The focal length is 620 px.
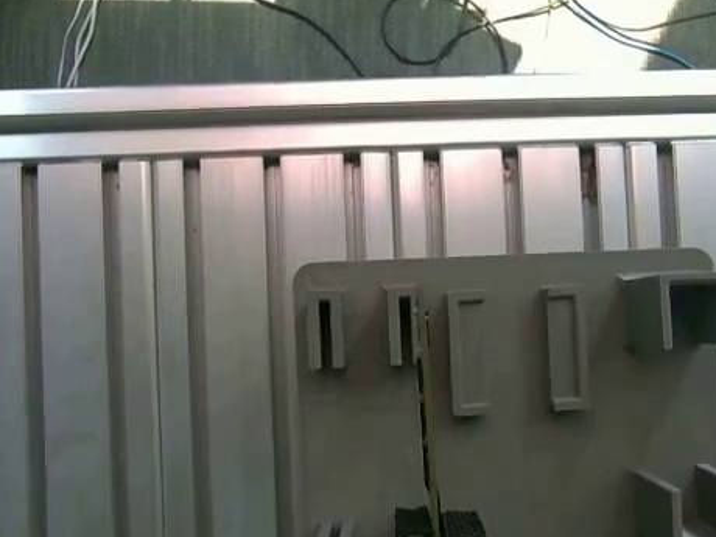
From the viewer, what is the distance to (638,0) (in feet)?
3.864

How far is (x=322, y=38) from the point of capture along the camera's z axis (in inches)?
46.55

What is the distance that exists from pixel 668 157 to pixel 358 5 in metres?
0.991

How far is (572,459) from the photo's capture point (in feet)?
0.945

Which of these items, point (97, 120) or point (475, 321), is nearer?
point (475, 321)

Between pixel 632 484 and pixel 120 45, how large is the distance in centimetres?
119.4

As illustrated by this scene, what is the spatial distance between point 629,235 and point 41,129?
0.982 feet

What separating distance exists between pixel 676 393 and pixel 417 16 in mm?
1042

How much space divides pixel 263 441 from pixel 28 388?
0.389 ft

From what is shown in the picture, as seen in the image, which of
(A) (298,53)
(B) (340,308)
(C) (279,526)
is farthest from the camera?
(A) (298,53)

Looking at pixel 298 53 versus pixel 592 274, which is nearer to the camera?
pixel 592 274

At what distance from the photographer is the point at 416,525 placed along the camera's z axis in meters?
0.146

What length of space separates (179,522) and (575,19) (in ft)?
3.854

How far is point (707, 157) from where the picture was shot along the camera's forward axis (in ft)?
1.004

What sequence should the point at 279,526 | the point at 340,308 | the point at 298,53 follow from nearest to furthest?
the point at 340,308, the point at 279,526, the point at 298,53

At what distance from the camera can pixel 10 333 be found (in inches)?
12.19

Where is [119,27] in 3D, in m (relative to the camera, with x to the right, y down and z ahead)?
(-0.445, -0.450, 1.198)

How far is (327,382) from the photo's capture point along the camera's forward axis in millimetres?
295

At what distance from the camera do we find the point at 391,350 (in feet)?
0.927

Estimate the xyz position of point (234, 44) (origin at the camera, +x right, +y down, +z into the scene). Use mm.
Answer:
(-229, -418, 1186)

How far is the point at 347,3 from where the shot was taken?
1186 millimetres

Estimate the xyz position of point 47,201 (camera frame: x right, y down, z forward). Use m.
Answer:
(-0.153, -0.033, 0.315)
